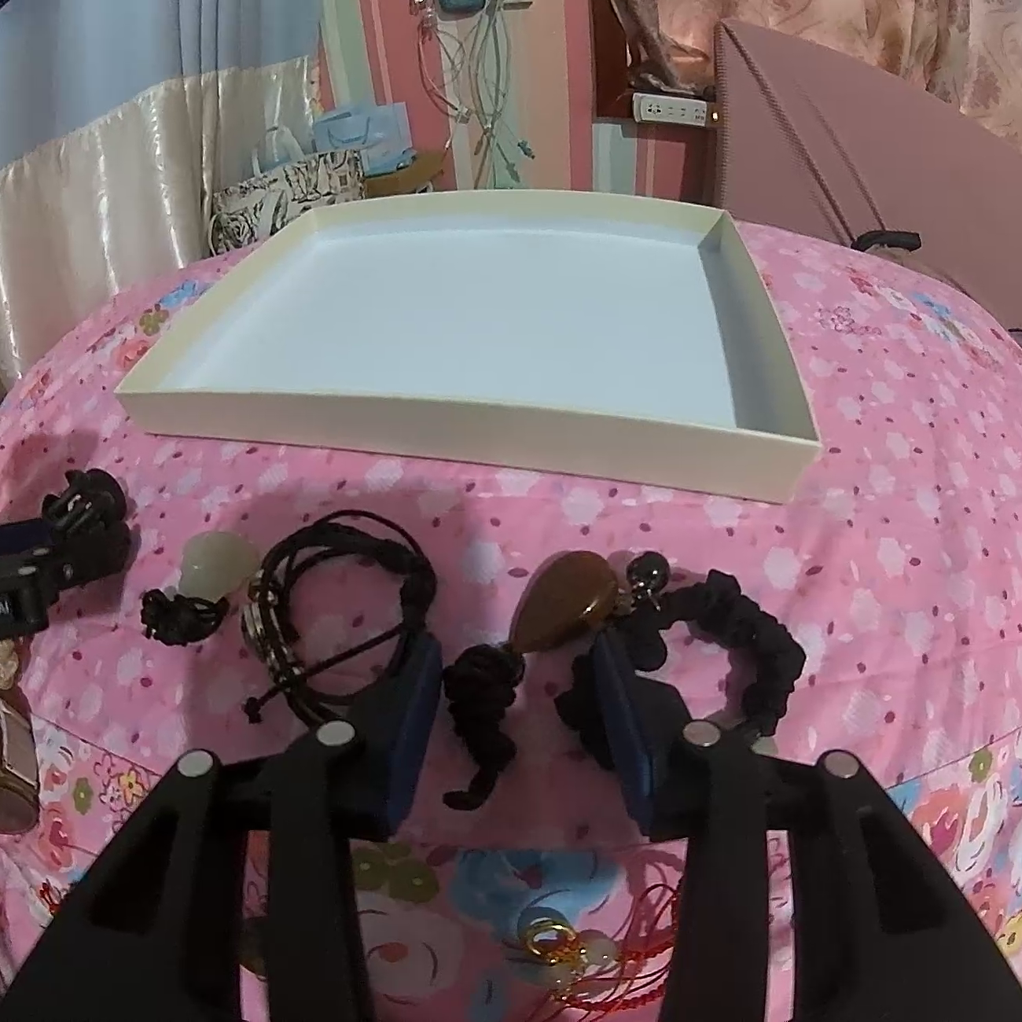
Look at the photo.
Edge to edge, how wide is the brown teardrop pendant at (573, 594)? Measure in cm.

3.3 cm or so.

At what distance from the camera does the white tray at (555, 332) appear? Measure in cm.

23.0 cm from the camera.

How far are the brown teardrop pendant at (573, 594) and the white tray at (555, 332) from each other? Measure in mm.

Roughly 147 mm in a straight line.

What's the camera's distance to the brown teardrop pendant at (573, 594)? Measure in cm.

That's 13.9 cm.

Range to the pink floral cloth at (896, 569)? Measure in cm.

14.0 cm from the camera.

